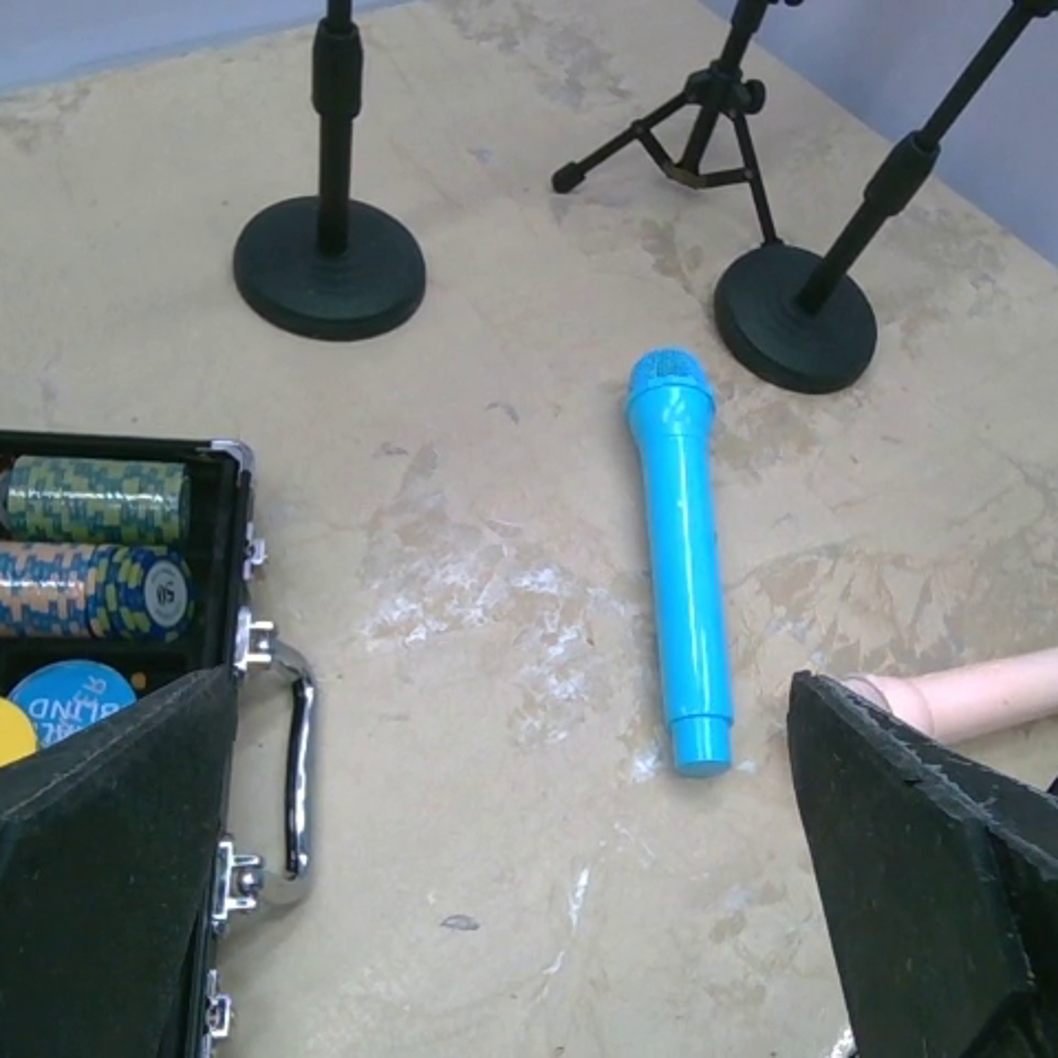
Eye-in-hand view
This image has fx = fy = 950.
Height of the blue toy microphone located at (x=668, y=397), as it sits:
0.05 m
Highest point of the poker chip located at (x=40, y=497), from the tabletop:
0.05 m
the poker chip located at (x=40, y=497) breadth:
0.03 m
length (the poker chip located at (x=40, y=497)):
0.07 m
